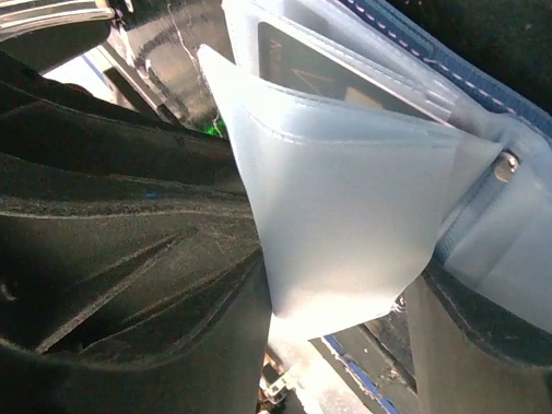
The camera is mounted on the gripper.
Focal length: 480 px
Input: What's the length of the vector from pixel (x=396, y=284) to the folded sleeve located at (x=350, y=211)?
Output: ~3.4 centimetres
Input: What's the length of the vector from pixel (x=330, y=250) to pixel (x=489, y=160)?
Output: ~4.2 centimetres
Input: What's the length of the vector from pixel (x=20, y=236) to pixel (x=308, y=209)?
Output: ~7.2 centimetres
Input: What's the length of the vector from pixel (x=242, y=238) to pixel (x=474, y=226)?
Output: ~7.0 centimetres
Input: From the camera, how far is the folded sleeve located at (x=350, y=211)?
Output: ~10.1 centimetres
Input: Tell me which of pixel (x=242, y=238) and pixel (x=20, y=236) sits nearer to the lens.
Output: Pixel (x=20, y=236)
